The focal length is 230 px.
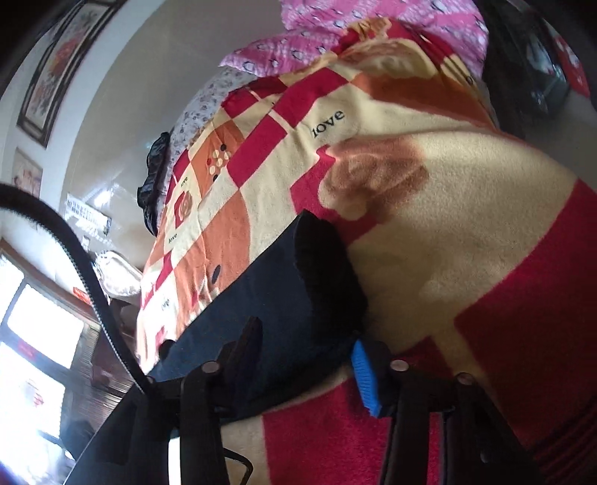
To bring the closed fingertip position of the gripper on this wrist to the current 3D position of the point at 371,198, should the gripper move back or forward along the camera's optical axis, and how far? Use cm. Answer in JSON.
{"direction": "forward", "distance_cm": 3.0}

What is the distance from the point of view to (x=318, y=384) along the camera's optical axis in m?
0.121

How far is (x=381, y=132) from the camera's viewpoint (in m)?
0.189

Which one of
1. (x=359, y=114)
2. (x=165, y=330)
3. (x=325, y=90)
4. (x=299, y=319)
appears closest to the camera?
(x=299, y=319)

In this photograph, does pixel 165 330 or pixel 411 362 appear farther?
pixel 165 330

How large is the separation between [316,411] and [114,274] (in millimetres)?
1970

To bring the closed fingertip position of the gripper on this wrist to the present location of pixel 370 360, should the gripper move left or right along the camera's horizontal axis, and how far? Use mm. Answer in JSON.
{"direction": "right", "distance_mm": 27}

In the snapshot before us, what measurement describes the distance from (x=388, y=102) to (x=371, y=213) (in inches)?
5.92

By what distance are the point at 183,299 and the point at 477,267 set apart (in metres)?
0.455

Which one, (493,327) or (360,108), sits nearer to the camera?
(493,327)

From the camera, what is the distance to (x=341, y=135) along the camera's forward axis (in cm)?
23.6

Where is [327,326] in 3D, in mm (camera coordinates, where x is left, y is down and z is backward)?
(-13, 31, -111)

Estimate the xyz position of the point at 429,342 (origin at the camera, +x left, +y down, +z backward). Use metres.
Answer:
(-0.057, 0.034, -0.086)

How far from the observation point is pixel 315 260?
0.135 m

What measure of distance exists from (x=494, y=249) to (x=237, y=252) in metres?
0.294

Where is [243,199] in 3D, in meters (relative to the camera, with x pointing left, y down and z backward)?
(0.092, -0.106, -0.356)

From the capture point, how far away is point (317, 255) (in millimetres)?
138

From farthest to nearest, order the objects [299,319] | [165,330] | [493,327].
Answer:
[165,330], [299,319], [493,327]

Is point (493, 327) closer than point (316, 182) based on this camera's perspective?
Yes

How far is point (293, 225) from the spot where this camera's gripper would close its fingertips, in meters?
0.079

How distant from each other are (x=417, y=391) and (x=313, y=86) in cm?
39.9

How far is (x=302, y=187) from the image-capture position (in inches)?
10.11

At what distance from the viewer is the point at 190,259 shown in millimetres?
425

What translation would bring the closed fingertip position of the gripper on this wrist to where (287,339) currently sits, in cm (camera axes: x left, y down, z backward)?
(0.9, 0.7, -0.1)

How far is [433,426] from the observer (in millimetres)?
65

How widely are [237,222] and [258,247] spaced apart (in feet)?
0.357

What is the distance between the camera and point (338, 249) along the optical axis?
149mm
